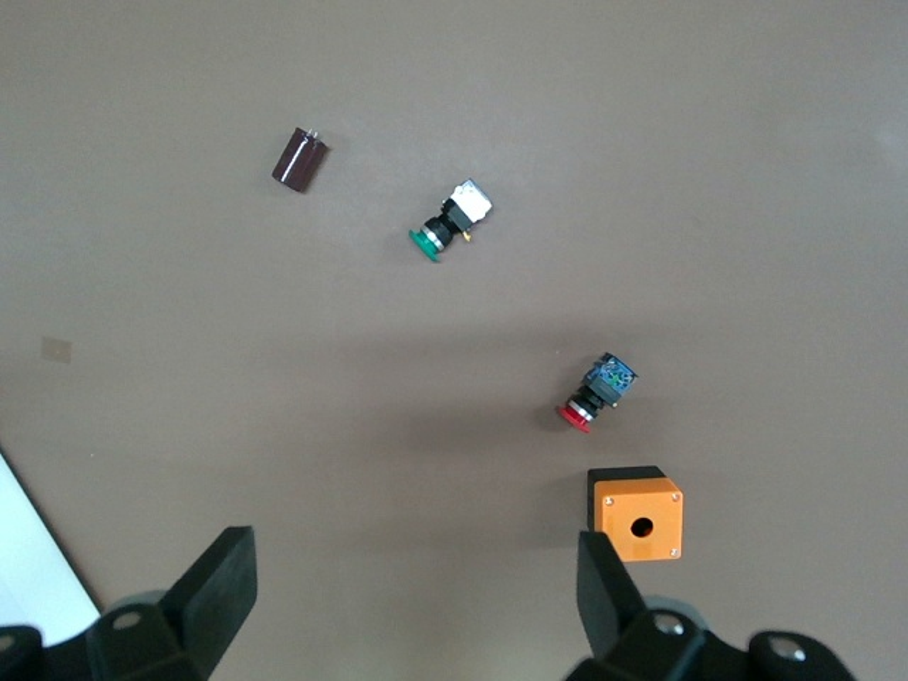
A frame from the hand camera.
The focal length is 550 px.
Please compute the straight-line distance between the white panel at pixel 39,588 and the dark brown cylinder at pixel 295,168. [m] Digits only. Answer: 0.530
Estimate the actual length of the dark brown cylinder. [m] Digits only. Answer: 0.054
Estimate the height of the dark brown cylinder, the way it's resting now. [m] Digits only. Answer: 0.026
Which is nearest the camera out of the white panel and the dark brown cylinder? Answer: dark brown cylinder
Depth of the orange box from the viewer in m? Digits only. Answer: 0.521
